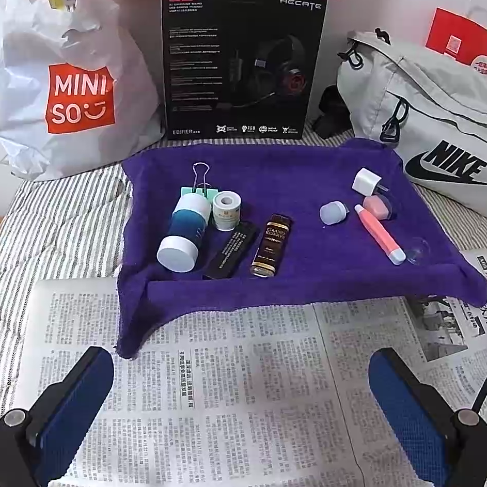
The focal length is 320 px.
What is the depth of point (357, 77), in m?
0.395
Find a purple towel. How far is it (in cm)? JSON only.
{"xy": [298, 171], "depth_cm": 39.6}
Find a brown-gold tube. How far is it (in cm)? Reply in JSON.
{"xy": [271, 245], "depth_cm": 30.8}
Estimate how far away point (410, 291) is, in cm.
28.6
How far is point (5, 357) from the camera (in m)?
0.226
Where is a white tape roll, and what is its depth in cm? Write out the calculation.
Location: (226, 210)
Edge pixels: (226, 190), (226, 231)
Apparent size = 231 − 190 = 41 px
Physical size ≈ 4.2 cm
Distance = focal length × physical size / apparent size = 320 × 4.2 / 41 = 32.8 cm
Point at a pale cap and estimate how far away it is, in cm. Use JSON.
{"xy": [332, 213], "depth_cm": 33.3}
